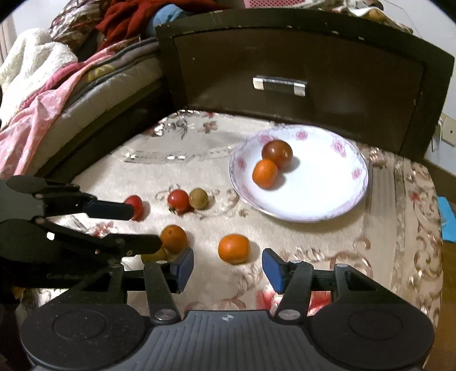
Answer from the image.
[request] closest to cam between the dark red tomato located at 278,154 and the white flowered plate located at 299,217?
[reply] white flowered plate
[request] To grasp the small orange located at 265,174, what opening width is needed, in cm?
[reply] 3.0
[request] So how far away from us is the patterned cream cloth located at 328,257 in this picture, in cm?
[reply] 20.0
[request] Is it the metal handle located at 279,84 or the small orange located at 265,174 that's farther from the camera?
[reply] metal handle
